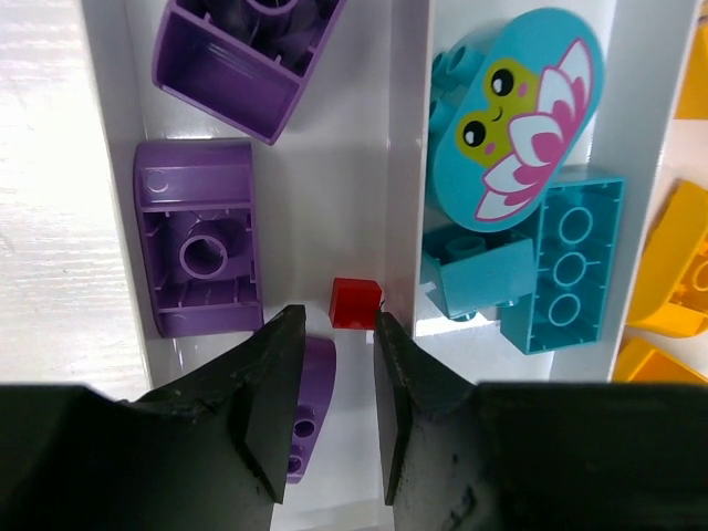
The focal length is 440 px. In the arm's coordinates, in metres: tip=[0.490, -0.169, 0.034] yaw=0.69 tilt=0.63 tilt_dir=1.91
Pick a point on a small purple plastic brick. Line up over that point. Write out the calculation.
Small purple plastic brick: pixel (195, 201)
Spot straight below the gripper: (333, 312)
Offset right in the image ≈ -0.041 m
Offset up in the image ≈ 0.042 m
Image right, in the arm's axes = (cos(yaw), sin(yaw)) = (cos(0.69), sin(0.69)) = (0.771, 0.637)
Image up, in the arm's axes = (-sin(yaw), cos(yaw)) = (-0.637, 0.771)
Move = offset right × image right + offset up × image up = -0.041 × (0.771, 0.637) + 0.042 × (-0.637, 0.771) = (-0.058, 0.006) m
Target = tip + move = (0.490, -0.169) + (-0.058, 0.006) = (0.432, -0.163) m
Length of the move = √((-0.058)² + 0.006²) = 0.058 m
Already lined up (within 0.02 m)? 0.058 ≥ 0.02, so no
